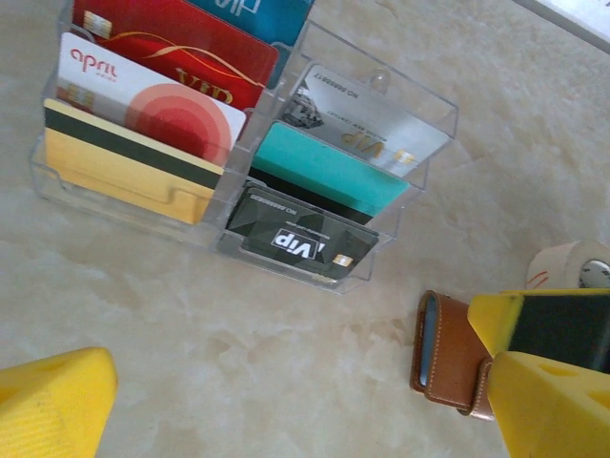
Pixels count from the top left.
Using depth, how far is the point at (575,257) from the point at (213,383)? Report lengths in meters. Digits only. 0.326
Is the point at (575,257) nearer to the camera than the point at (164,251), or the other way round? point at (164,251)
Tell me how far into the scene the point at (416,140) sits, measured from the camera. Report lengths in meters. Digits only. 0.211
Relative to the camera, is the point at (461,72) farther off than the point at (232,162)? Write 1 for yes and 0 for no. 1
